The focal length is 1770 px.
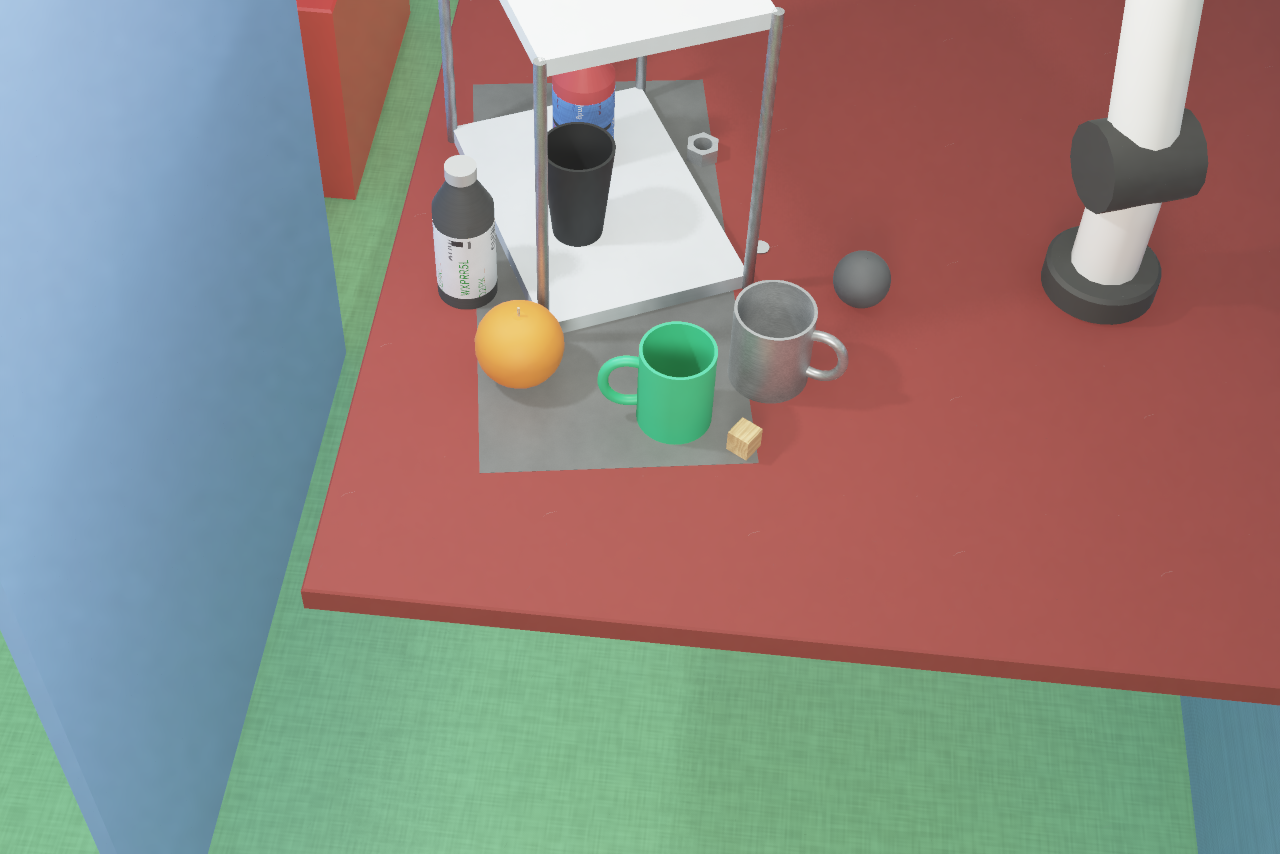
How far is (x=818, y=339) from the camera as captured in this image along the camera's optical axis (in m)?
1.622

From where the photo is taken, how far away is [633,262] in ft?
5.764

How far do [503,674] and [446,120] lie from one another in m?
0.923

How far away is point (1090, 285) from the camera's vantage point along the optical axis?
173.2 cm

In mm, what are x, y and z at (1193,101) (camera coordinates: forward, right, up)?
(1972, 616, 362)

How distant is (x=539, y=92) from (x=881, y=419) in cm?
45.2

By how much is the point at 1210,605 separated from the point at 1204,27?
32.54 inches

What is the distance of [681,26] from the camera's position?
149.0cm

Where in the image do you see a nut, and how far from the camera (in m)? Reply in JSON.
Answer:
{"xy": [702, 149], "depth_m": 1.894}

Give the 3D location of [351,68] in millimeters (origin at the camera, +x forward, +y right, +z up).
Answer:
(2975, -485, 602)

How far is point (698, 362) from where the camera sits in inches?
64.34

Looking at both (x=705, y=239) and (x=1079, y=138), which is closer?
(x=1079, y=138)

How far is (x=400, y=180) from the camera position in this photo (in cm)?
314.8

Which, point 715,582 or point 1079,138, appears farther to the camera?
point 1079,138

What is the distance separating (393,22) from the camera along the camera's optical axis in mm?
3292

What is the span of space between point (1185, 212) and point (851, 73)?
0.397 m

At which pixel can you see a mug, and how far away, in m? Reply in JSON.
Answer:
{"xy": [669, 397], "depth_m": 1.581}

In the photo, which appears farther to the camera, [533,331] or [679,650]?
[679,650]

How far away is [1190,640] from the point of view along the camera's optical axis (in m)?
1.511
